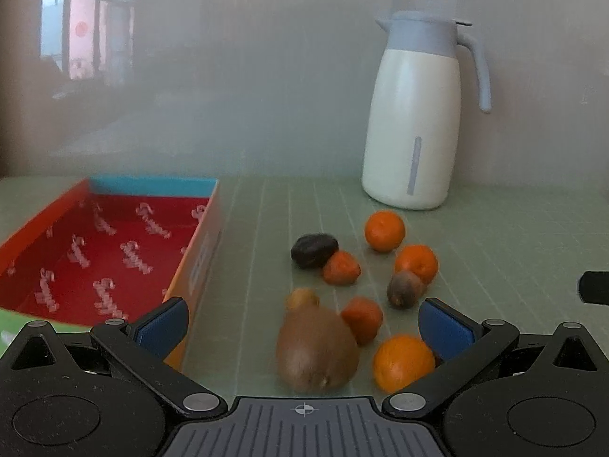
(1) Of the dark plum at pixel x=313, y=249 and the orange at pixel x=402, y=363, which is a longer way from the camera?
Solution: the dark plum
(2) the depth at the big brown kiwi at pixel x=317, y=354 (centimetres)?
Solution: 18.7 cm
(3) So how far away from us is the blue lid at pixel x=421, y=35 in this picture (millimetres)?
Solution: 390 mm
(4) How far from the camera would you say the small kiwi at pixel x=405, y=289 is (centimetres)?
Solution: 27.3 cm
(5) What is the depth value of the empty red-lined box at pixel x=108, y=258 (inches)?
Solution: 12.4 in
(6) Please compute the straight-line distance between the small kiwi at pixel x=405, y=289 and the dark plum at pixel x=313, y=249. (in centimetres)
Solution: 9.1 cm
